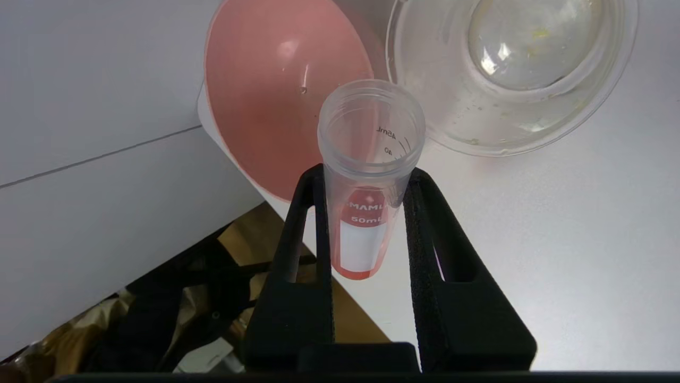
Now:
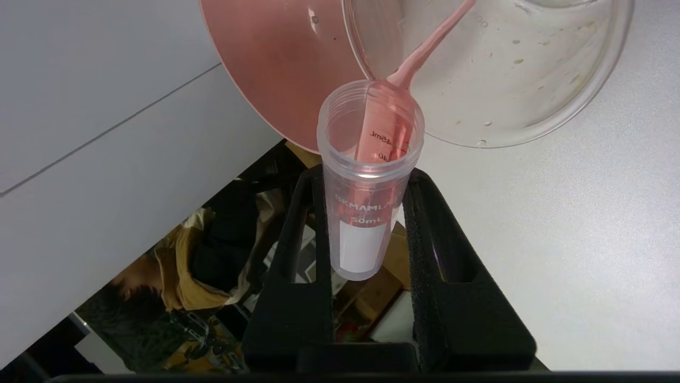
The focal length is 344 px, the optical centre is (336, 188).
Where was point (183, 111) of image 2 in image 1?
[134, 172]
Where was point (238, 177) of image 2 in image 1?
[161, 268]
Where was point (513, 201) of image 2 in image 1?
hidden
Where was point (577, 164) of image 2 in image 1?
[539, 226]
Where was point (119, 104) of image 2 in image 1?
[70, 147]
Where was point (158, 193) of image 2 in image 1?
[72, 267]
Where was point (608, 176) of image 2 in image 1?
[566, 236]
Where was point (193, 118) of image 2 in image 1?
[141, 183]
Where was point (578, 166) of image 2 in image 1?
[540, 227]
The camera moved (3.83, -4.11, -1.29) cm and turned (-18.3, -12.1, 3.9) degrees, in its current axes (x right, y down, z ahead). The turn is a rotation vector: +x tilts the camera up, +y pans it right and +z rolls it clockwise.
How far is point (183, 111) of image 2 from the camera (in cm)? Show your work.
Same point in image 1: (134, 172)
Lens distortion: small
With the camera's turn undone = (134, 172) rotated by (18.3, 12.1, -3.9) degrees = (210, 75)
Disparity in y = 75 - 111 = -36 px
Pixels from centre = 75 - 188 = -113 px
Depth = (focal length * move down - pixels from centre * move ahead) / disparity = (344 * (-4.11) - (-113) * (-1.29)) / (-36) = (-1413.84 - 145.77) / (-36) = -1559.61 / (-36) = 43.3 cm
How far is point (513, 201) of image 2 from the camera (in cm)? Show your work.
Same point in image 1: hidden, so can't triangulate
Depth: about 26.6 cm
